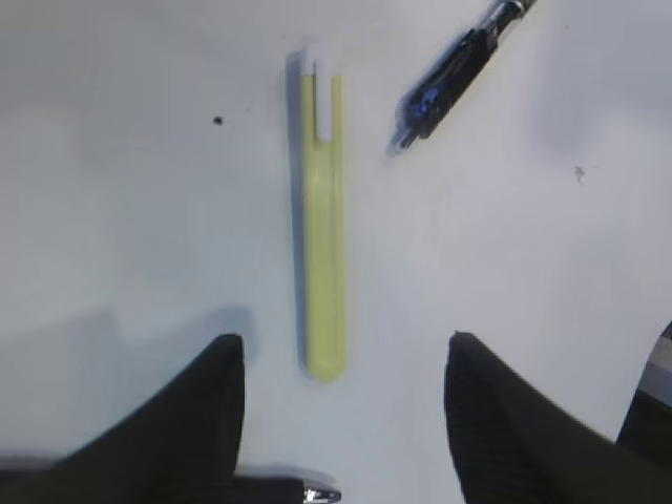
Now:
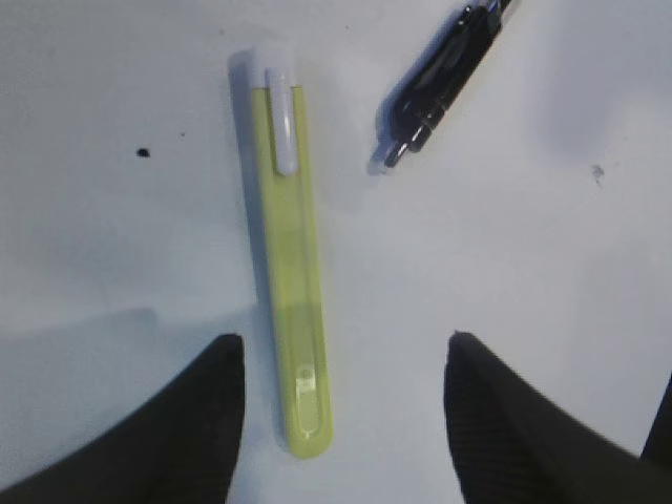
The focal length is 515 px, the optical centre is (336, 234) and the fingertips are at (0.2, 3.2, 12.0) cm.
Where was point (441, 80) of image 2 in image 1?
[448, 83]
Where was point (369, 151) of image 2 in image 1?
[388, 136]
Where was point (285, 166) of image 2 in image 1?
[322, 133]
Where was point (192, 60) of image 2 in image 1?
[260, 54]
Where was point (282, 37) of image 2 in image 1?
[327, 40]
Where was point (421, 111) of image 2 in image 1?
[432, 105]
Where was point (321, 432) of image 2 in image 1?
[337, 361]
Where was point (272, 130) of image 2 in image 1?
[315, 106]
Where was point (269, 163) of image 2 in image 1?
[310, 132]
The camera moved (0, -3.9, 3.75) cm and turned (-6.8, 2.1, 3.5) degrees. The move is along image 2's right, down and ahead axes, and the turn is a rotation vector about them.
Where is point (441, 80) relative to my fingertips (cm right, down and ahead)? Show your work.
Match in image 1: (448, 83)
Lens distortion: small
Corrected for the turn = (448, 83) rotated by (6.8, -2.1, -3.5) degrees = (421, 9)
Parallax in y = 9 - 80 = -71 px
Pixels from centre = 9 - 234 = -225 px
Depth = (focal length · move down - pixels from centre · move ahead) / parallax = (515 · (-3.9) - (-225) · 3.75) / (-71) = (-2008.5 - (-843.75)) / (-71) = -1164.75 / (-71) = 16.4 cm
Right of the camera = (x - centre x) · depth / focal length = (441 - 336) · 16.4 / 515 = 3.3 cm
Down from the camera = (y - centre y) · depth / focal length = (80 - 234) · 16.4 / 515 = -4.9 cm
From the fingertips = (right, down, depth) - fingertips = (3.3, -4.9, 16.4) - (0.2, 3.2, 12.0) = (3.1, -8.1, 4.4) cm
Would closing now pinch that exact spot? no
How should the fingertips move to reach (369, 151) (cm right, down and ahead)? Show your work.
Match in image 1: (388, 136)
Lens distortion: small
Corrected for the turn = (388, 136) rotated by (6.8, -2.1, -3.5) degrees = (362, 69)
Parallax in y = 69 - 151 = -82 px
Pixels from centre = 69 - 234 = -165 px
Depth = (focal length · move down - pixels from centre · move ahead) / parallax = (515 · (-3.9) - (-165) · 3.75) / (-82) = (-2008.5 - (-618.75)) / (-82) = -1389.75 / (-82) = 16.9 cm
Right of the camera = (x - centre x) · depth / focal length = (369 - 336) · 16.9 / 515 = 1.1 cm
Down from the camera = (y - centre y) · depth / focal length = (151 - 234) · 16.9 / 515 = -2.7 cm
From the fingertips = (right, down, depth) - fingertips = (1.1, -2.7, 16.9) - (0.2, 3.2, 12.0) = (0.9, -5.9, 4.9) cm
Would closing now pinch that exact spot? no
